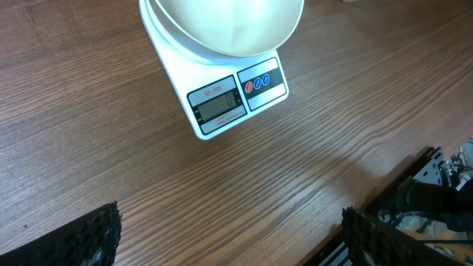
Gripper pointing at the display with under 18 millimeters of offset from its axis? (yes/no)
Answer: No
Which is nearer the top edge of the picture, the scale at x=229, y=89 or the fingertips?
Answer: The scale at x=229, y=89.
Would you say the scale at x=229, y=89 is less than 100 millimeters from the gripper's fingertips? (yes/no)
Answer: No
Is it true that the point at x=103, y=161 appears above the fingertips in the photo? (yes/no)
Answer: Yes.
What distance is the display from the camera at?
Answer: 302 millimeters.
